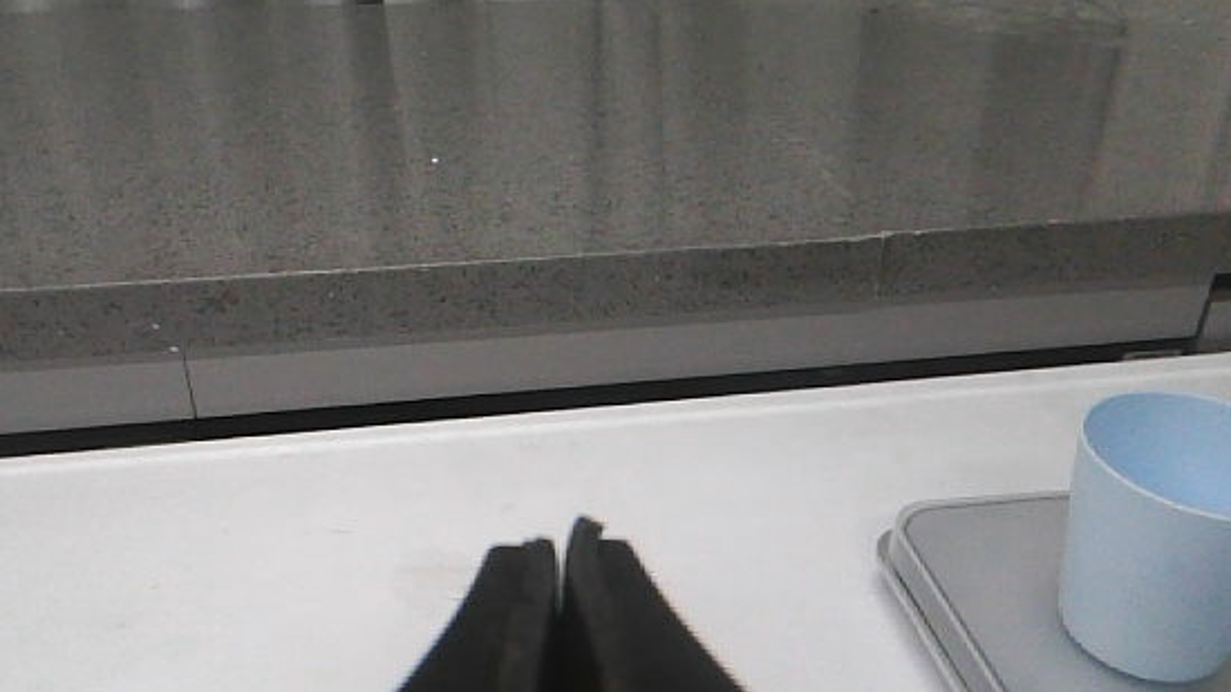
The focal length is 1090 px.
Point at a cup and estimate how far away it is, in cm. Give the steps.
Pixel: (1164, 587)
Edge pixels: (1153, 680), (1187, 395)
Span in pixels = sqrt((1187 - 1153)^2 + (680 - 395)^2) = 287 px
Real span: about 10.1 cm
Distance = focal length * real span / span in pixels = 1090 * 10.1 / 287 = 38.4 cm
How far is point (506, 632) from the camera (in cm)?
9.8
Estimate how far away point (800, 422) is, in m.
0.60
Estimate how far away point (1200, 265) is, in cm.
62.4
